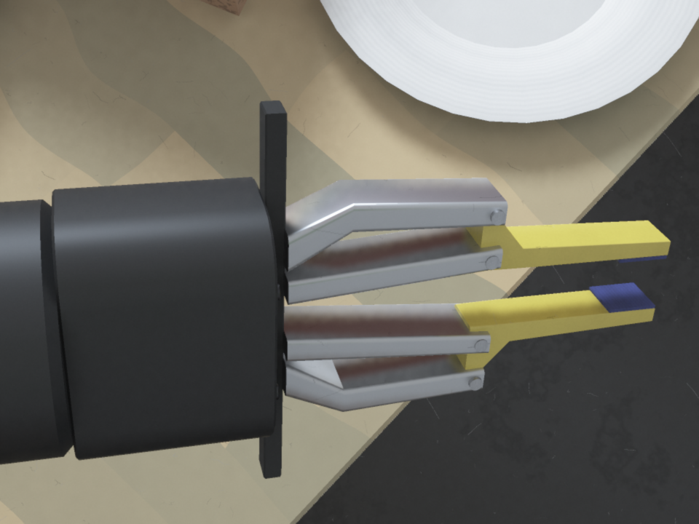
1. Estimate depth: point <578, 60>. Reply in plain English.
55.0 cm or so.
2. what depth is point <431, 380> at
Reply in plain English.
The depth is 31.6 cm.
3. Out of point <206, 263> and point <608, 30>, which one is the farther away? Reply in plain English.
Point <608, 30> is deeper.
4. What's the 3D distance point <170, 226> to point <349, 54>? Reply in plain English.
Around 32.1 cm.
5. What distance is point <349, 54> from the camera at? Reply in plain English.
Point <349, 54> sits about 56.0 cm away.
6. Tell me the distance from the camera to point <468, 220>. Reply in plain English.
28.9 cm from the camera.
7. Camera distance of point <170, 226>? Reply in plain English.
Estimated at 26.1 cm.
